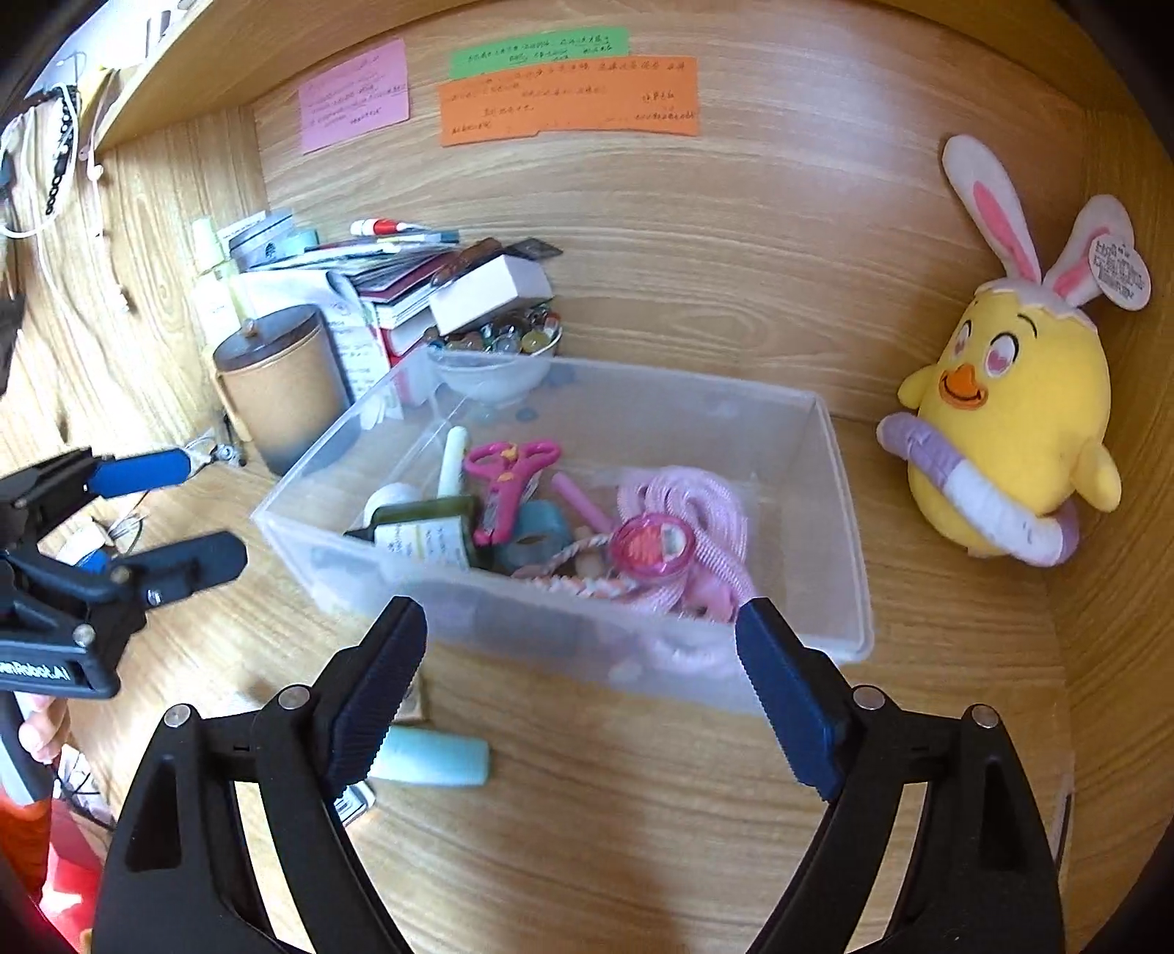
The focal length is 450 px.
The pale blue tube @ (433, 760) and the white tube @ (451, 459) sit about 7.5 inches from each other.
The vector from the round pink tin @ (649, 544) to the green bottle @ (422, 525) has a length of 3.9 inches.
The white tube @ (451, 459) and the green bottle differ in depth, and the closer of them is the green bottle.
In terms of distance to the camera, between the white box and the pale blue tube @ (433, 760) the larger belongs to the white box.
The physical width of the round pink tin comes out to 1.5 inches.
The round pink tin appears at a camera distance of 7.3 inches.
